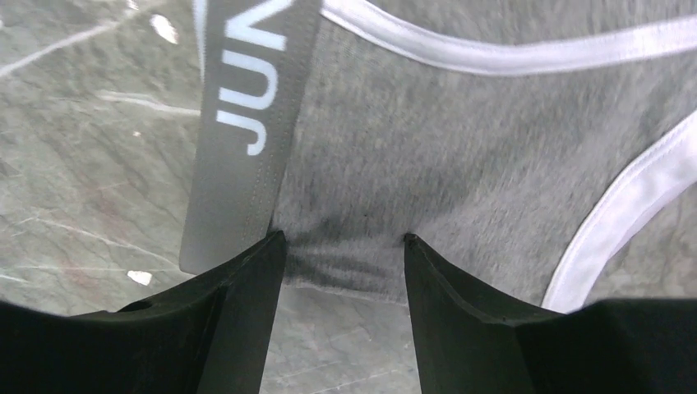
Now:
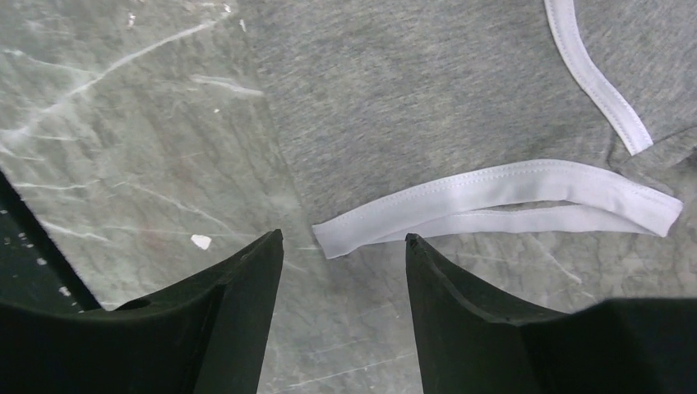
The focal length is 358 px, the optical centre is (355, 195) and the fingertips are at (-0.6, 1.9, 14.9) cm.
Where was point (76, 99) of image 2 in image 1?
out of view
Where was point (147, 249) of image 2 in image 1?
[76, 288]
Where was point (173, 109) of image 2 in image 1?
[79, 133]
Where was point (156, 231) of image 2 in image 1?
[83, 268]
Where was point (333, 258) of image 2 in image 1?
[298, 287]
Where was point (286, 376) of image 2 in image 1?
out of view
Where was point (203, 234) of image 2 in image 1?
[141, 270]
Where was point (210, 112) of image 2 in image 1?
[128, 136]
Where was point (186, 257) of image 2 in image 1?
[124, 294]
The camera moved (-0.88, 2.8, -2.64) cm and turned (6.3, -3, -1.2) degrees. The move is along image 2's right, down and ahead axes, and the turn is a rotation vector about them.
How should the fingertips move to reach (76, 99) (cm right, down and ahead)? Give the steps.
Same point in image 1: out of view, so can't triangulate
Depth by eye ≈ 15.2 cm
Right of the camera ≈ -12.0 cm
Down from the camera ≈ -4.1 cm
From the fingertips = (right, down, depth) - fingertips = (-12.0, -4.1, 15.2) - (-0.6, 1.9, 14.9) = (-11.4, -6.0, 0.3) cm
Between the fingers? no
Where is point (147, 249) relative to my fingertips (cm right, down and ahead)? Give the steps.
Same point in image 1: (76, 288)
Lens distortion: small
With the camera's turn undone = (76, 288) rotated by (-6.3, 3, 1.2) degrees = (94, 321)
Disparity in y = 321 - 249 = 72 px
Pixels from centre = 321 - 195 = 126 px
Depth = (focal length × move down - pixels from centre × move ahead) / disparity = (358 × 2.8 - 126 × (-2.64)) / 72 = (1002.4 - (-332.64)) / 72 = 1335.04 / 72 = 18.5 cm
Right of the camera = (x - centre x) × depth / focal length = (147 - 355) × 18.5 / 358 = -10.7 cm
Down from the camera = (y - centre y) × depth / focal length = (249 - 195) × 18.5 / 358 = 2.8 cm
From the fingertips = (right, down, depth) - fingertips = (-10.7, 2.8, 18.5) - (-0.6, 1.9, 14.9) = (-10.1, 0.9, 3.6) cm
Between the fingers? no
